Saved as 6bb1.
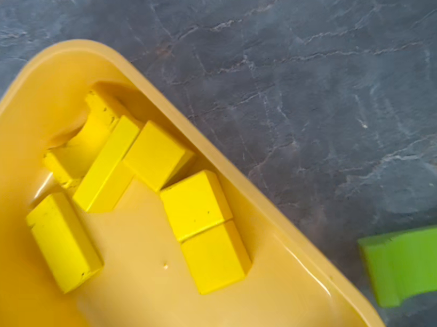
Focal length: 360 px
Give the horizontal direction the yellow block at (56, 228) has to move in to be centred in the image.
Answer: Right
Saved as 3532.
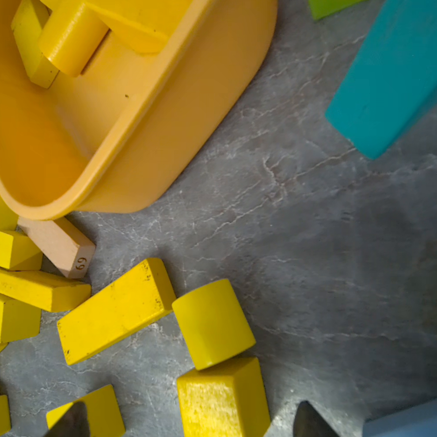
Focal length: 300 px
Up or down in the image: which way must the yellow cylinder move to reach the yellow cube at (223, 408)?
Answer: Down
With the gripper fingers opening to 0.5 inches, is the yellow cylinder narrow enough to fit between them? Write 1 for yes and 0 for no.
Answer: 0
